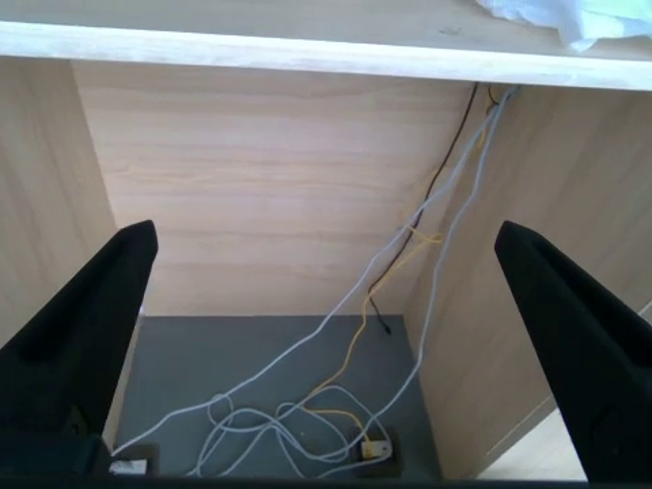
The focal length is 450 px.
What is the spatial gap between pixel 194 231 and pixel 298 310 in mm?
383

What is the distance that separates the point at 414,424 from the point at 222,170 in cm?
74.0

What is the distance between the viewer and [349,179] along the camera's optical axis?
0.94m

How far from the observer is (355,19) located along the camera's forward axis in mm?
288

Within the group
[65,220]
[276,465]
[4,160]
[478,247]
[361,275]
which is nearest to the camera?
[4,160]

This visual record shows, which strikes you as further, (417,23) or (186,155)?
(186,155)

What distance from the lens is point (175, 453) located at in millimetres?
993

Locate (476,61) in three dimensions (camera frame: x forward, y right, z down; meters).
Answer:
(0.268, 0.085, -0.103)

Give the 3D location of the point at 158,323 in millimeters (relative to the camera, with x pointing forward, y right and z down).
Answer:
(1181, -440, 212)

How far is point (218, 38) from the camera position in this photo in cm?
24.4

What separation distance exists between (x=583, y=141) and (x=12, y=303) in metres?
0.79

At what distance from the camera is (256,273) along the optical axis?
1.11m

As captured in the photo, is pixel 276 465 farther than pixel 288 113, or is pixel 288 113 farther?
pixel 276 465

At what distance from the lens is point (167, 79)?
755mm

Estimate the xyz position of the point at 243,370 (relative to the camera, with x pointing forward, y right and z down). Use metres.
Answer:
(1.132, -0.204, 0.317)

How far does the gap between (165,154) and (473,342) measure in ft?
2.29

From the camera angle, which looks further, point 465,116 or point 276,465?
point 276,465

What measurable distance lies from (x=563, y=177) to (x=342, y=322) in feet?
2.31

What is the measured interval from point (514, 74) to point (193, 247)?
867 mm

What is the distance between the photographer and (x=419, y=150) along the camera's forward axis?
2.983ft

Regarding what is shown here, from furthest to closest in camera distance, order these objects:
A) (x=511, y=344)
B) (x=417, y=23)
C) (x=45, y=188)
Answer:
(x=511, y=344)
(x=45, y=188)
(x=417, y=23)

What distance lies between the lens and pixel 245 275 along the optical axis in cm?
111.6

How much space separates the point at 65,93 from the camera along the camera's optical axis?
2.319 feet
